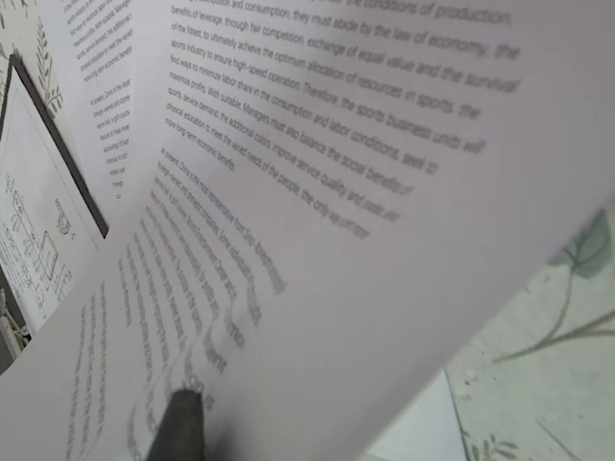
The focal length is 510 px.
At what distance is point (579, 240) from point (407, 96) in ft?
0.159

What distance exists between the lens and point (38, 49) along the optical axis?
0.285m

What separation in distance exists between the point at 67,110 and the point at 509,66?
25.3 cm

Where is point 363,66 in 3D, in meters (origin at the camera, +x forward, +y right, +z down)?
(0.139, 0.015, -0.043)

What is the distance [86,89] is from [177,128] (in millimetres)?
96

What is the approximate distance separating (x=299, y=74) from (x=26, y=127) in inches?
10.10

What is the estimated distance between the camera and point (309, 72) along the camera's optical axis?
0.151 m

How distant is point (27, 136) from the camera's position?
1.064 ft

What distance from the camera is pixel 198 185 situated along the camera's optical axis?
0.619 feet

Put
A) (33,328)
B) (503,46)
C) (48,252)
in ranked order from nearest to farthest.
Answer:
1. (503,46)
2. (48,252)
3. (33,328)

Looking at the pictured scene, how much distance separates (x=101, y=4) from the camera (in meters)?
0.224

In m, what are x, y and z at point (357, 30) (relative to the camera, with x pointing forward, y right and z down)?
(0.138, 0.014, -0.052)

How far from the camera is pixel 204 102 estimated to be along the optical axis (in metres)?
0.186

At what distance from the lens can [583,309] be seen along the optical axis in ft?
0.439

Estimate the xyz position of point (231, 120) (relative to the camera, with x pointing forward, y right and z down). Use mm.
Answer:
(177, -27, -37)

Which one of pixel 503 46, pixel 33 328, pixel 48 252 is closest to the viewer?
pixel 503 46

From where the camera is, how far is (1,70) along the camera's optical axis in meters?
0.337

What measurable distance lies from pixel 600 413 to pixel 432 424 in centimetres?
4.9

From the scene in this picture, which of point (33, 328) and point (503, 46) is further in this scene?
point (33, 328)

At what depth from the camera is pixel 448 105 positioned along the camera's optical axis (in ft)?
0.410

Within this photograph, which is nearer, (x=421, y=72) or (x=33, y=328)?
(x=421, y=72)

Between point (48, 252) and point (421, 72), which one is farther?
point (48, 252)
